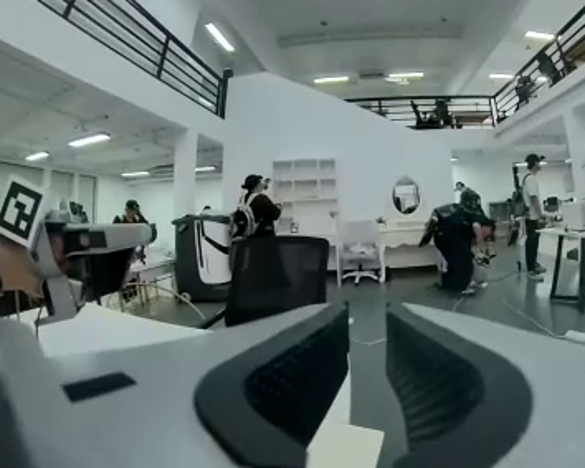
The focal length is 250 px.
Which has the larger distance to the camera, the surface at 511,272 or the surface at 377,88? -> surface at 377,88
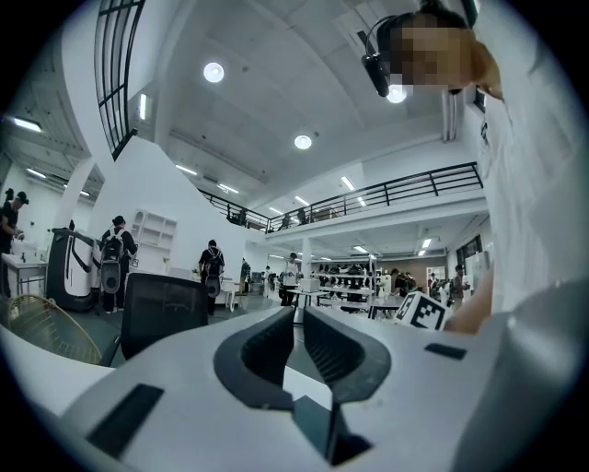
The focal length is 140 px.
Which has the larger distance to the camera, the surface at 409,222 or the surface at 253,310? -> surface at 253,310
